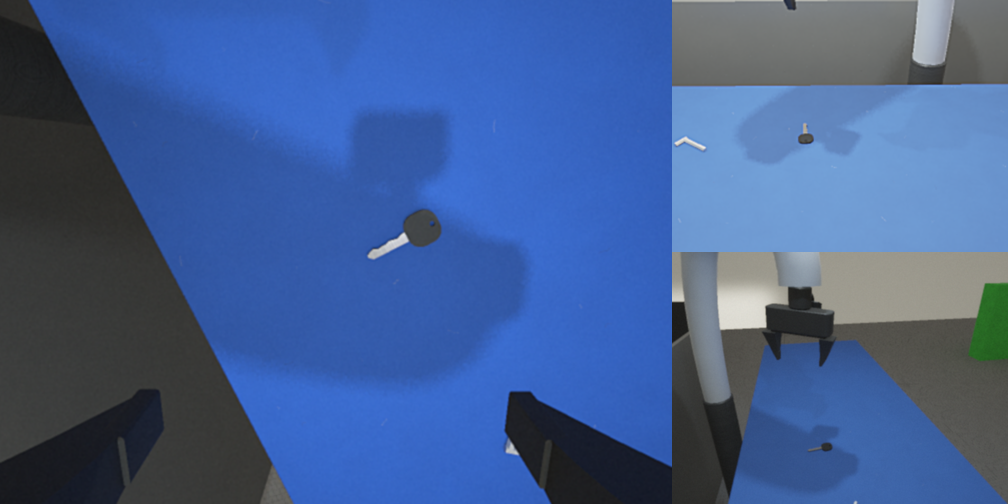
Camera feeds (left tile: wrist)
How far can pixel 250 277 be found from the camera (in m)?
0.334

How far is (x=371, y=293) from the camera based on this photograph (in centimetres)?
32.9

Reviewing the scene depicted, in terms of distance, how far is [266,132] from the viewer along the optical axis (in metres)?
0.306

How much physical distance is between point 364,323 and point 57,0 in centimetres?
34.1

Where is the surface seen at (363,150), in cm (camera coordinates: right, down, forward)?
(2.1, -7.6, 30.4)

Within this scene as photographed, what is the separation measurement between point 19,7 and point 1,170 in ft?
1.338

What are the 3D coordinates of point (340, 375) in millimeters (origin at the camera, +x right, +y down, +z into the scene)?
(4, 108, 348)

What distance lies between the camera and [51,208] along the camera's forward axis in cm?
65.4

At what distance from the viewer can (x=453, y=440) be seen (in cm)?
35.5

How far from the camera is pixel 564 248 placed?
310 mm

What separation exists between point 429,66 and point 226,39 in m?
0.149

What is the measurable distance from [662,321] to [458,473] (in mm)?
212

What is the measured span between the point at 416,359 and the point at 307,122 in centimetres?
21.4

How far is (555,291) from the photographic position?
318 mm

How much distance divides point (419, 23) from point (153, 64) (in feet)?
0.645

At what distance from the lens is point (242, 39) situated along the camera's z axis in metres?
0.293

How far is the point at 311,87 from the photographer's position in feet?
0.974

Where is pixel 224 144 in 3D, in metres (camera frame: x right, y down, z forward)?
(-0.086, -0.084, 0.311)
